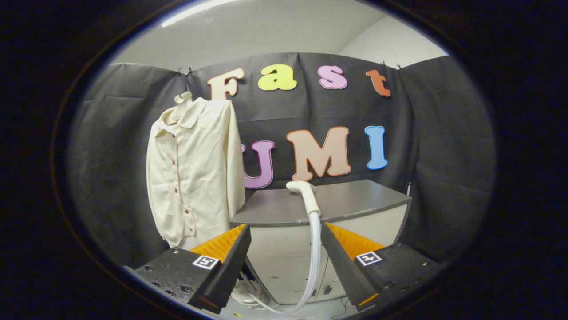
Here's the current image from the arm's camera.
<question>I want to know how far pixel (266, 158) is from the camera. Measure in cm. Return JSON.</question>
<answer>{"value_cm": 79.3}</answer>
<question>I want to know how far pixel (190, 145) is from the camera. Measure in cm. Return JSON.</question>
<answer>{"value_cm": 36.6}</answer>
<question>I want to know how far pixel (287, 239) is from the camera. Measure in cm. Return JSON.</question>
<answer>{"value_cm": 32.3}</answer>
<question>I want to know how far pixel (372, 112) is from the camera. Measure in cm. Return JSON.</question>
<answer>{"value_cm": 75.0}</answer>
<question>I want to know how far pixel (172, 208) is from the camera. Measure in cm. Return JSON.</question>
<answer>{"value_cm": 35.7}</answer>
